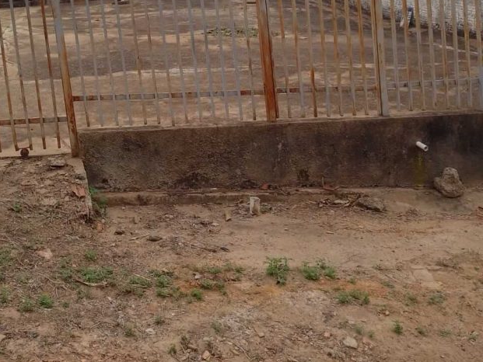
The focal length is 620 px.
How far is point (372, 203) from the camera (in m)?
4.871
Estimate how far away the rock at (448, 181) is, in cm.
500.0
